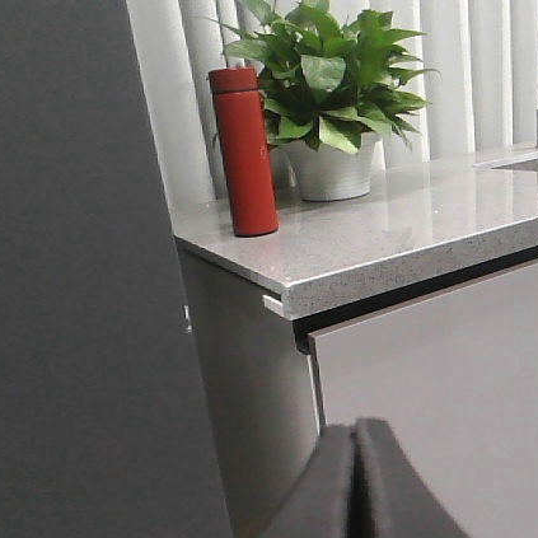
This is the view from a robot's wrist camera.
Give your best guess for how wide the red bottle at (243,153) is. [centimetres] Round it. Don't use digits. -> six centimetres
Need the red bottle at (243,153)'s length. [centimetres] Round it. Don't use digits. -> twenty-two centimetres
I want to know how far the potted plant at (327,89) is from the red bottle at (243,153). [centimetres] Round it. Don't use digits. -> nineteen centimetres
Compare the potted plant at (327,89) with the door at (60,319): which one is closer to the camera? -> the door
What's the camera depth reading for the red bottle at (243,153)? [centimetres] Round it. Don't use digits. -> eighty-five centimetres
